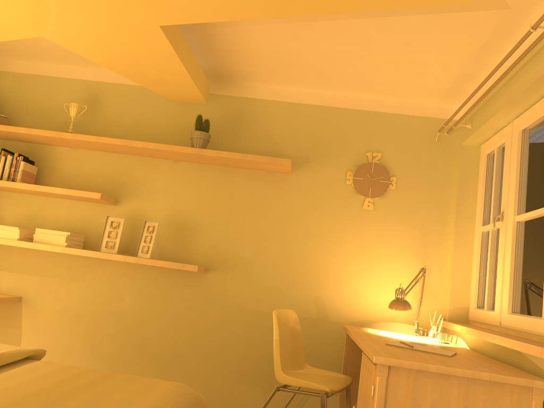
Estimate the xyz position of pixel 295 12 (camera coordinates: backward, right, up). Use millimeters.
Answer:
(-2133, 105, 867)

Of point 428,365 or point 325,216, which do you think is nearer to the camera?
point 428,365

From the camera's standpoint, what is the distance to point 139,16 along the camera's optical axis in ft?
7.75

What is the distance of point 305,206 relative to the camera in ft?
11.4

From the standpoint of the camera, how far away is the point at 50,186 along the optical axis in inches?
142

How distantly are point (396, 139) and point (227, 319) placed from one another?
1.81 meters

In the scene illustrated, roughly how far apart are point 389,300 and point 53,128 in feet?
9.40

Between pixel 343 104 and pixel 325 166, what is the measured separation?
497 mm

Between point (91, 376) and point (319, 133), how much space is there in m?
2.27

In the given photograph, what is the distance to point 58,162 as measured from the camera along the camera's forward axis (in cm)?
364

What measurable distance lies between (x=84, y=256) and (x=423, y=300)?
2477 mm

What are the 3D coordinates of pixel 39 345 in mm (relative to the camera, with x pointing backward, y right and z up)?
(-3416, -1689, -1027)

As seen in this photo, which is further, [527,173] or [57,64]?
[57,64]

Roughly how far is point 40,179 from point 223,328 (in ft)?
5.95

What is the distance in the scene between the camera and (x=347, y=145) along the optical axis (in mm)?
3521

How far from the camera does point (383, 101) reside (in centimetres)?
356

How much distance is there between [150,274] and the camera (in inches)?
136

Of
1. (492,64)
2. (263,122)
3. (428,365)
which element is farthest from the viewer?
(263,122)

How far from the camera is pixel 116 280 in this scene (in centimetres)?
346

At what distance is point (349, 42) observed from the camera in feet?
9.23

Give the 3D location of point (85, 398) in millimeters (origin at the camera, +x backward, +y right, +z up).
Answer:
(-1759, -697, -727)

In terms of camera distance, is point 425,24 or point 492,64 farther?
point 492,64

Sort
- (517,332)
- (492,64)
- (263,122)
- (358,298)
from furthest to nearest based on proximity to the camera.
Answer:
(263,122) → (358,298) → (492,64) → (517,332)
